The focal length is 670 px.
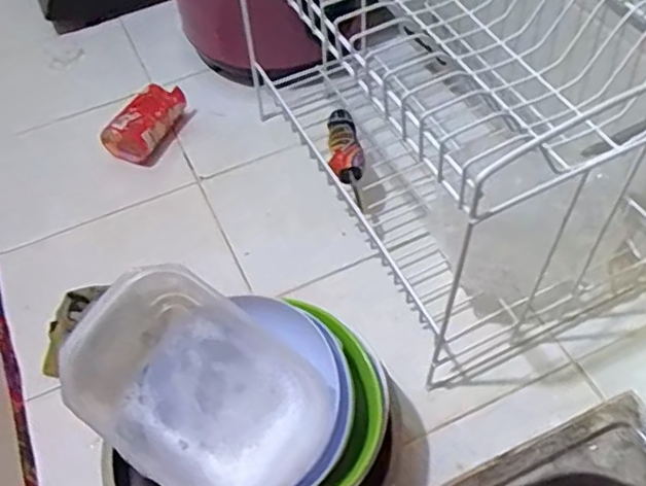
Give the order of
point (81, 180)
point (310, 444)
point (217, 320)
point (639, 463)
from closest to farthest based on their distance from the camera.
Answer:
1. point (310, 444)
2. point (217, 320)
3. point (639, 463)
4. point (81, 180)

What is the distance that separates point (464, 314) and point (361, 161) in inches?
7.53

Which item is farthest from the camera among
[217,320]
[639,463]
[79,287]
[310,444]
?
[79,287]

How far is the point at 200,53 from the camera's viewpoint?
3.108ft

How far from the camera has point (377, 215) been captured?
2.374 feet

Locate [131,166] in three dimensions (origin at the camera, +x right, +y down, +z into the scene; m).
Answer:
(-0.235, -0.094, 0.817)

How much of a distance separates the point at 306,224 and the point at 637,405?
14.75 inches

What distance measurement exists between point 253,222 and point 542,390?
1.175ft

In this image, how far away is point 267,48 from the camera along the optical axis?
869 mm

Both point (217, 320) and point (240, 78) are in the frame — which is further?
point (240, 78)

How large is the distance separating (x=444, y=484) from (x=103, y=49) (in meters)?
0.72

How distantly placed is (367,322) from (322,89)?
0.34 metres

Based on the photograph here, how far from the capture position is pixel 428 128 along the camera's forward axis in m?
0.83

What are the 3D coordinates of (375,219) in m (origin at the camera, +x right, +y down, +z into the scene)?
(0.057, -0.025, 0.723)

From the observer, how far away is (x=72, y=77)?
995 millimetres

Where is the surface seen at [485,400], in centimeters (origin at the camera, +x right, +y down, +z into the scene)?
(15.2, 14.7, 62.7)

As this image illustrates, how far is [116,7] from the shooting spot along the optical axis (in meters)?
1.04

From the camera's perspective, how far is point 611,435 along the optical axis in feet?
1.97

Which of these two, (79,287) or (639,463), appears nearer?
(639,463)

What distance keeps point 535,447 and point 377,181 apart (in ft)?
1.00

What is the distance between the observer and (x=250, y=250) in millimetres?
745

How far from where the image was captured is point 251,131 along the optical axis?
33.99 inches
